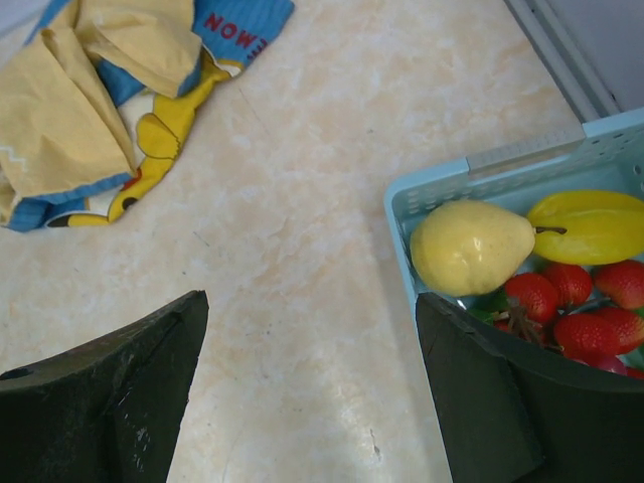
depth reading for the surface at x=606, y=303: 12.0 in
depth reading for the surface at x=459, y=361: 4.2 in
depth reading for the surface at x=326, y=60: 16.1 in
depth reading for the surface at x=35, y=152: 16.5 in
depth reading for the surface at x=524, y=333: 10.0 in
